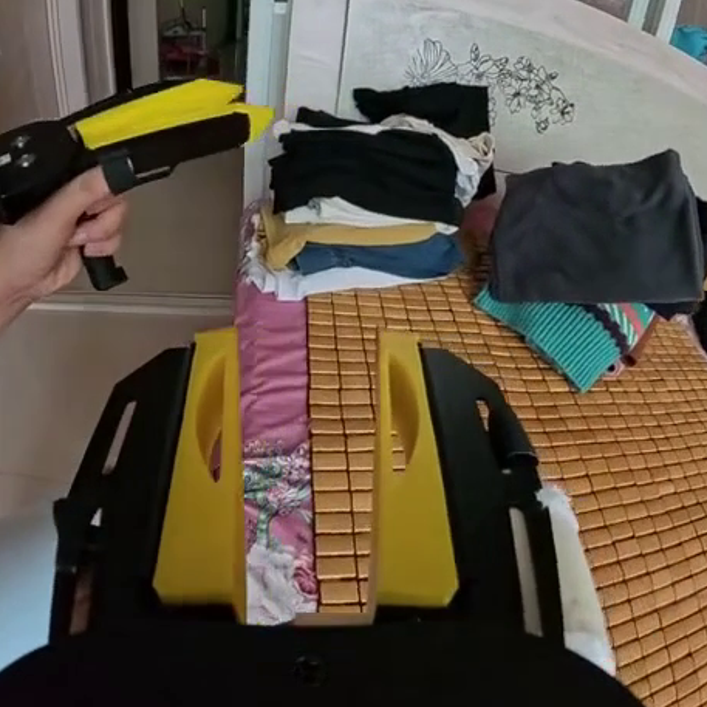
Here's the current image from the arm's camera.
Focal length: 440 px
<question>How far away does point (303, 358) sit from the point where this was shot? Answer in cm. Roughly is fine.</question>
<answer>Maybe 56 cm.</answer>
<question>How far away does point (601, 571) sit from the point where this was shot? Answer in cm. Roughly is fine.</question>
<answer>Maybe 41 cm.</answer>
<question>How far away does point (327, 588) sit from the point where this was shot? Answer in cm. Roughly is fine.</question>
<answer>Maybe 36 cm.</answer>
<question>How far away does point (619, 334) sit from the point where this was shot? Answer in cm. Roughly is fine.</question>
<answer>Maybe 55 cm.</answer>
<question>How far away does point (355, 596) sit from the point where this was shot? Answer in cm. Roughly is fine.</question>
<answer>Maybe 37 cm.</answer>
<question>How far away does point (262, 571) sit from the point where this was shot? Answer in cm. Roughly is fine.</question>
<answer>Maybe 37 cm.</answer>
<question>depth of point (269, 591)
Answer in cm. Roughly is fine.</question>
<answer>I'd estimate 35 cm.</answer>
<question>How far is point (355, 596) to point (619, 334)? Answer in cm. Roughly is fine.</question>
<answer>It comes to 48 cm.</answer>
